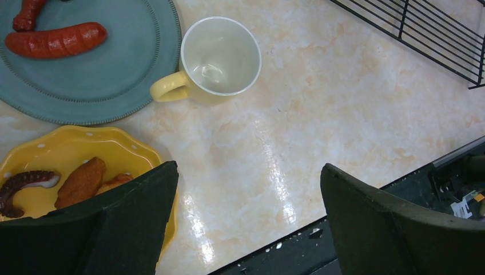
Which side of the red sausage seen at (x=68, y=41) is its far side from the gripper, right or left, as the camera sees it? left
To retreat from the red sausage, should a gripper at the image's centre head left or right in the picture? right
